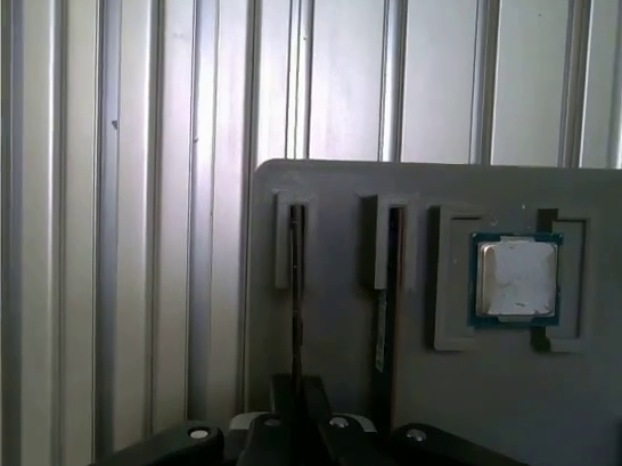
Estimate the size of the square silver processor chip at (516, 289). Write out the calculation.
True span: about 3.3 cm
Edges: (515, 321), (519, 238)
Span in pixels = sqrt((519 - 515)^2 + (321 - 238)^2) = 83 px
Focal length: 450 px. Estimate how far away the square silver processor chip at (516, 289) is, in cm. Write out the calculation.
Depth = focal length * true span / span in pixels = 450 * 3.3 / 83 = 17.9 cm
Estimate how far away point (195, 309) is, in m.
0.189
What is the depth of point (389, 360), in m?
0.174
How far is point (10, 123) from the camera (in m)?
0.183
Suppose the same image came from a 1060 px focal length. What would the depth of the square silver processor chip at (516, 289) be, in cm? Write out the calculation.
Depth = focal length * true span / span in pixels = 1060 * 3.3 / 83 = 42.1 cm
